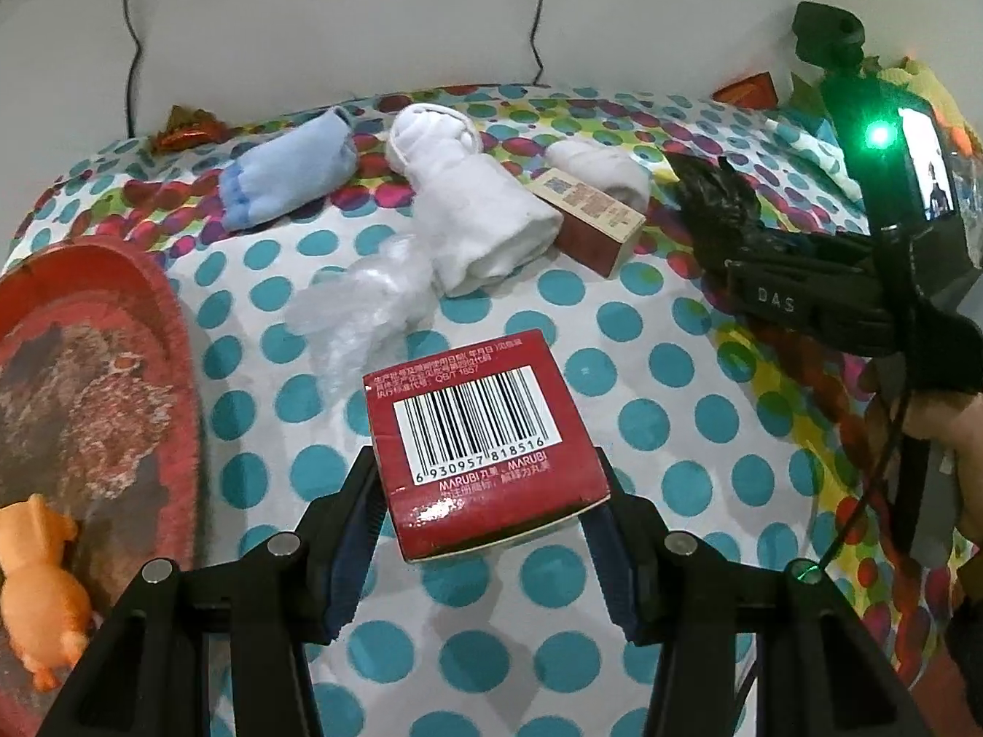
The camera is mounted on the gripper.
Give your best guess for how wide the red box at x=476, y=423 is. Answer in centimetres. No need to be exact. 4 cm
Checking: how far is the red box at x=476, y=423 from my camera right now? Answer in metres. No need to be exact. 0.09 m, roughly.
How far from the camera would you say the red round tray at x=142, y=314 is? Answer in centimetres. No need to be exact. 20 cm from the camera.
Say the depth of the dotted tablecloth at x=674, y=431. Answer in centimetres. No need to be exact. About 18 cm.
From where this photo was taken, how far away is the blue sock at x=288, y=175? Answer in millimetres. It's roughly 235 mm from the lens.
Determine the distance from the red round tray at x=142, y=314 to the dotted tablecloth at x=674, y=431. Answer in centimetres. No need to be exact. That's roughly 29 cm.
